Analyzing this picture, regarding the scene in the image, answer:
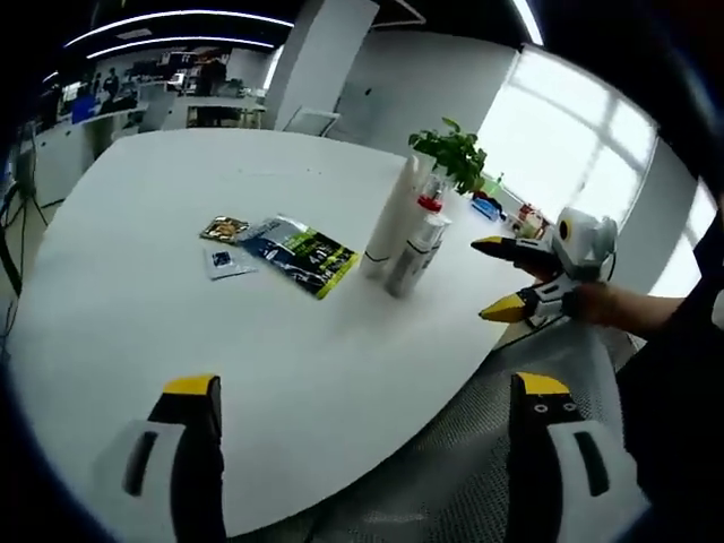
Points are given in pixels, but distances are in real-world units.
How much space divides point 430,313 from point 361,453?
0.732 ft

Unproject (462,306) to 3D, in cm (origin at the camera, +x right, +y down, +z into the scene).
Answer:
(16.5, 6.0, 38.6)

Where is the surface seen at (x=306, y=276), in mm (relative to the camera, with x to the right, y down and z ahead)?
(-77, 7, 299)

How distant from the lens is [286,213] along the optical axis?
40.4cm

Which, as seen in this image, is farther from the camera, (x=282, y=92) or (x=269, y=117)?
(x=269, y=117)

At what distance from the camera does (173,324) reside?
0.176 meters

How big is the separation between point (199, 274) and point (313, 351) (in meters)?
0.164

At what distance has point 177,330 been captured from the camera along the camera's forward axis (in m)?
0.173

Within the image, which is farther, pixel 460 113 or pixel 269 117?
pixel 269 117

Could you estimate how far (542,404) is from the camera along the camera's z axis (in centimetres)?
6.0

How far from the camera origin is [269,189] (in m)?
0.455

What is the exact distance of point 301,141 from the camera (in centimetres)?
90.8

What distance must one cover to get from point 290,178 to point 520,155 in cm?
235.6

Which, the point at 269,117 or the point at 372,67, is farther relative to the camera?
the point at 372,67

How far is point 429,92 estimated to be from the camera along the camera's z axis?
88.16 inches

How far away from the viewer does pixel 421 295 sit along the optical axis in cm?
36.5

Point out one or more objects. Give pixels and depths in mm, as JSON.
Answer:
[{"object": "potted plant", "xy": [453, 153], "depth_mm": 856}, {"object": "table", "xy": [489, 277], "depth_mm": 522}, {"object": "green sachet", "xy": [303, 251], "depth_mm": 333}]

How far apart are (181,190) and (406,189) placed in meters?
0.414
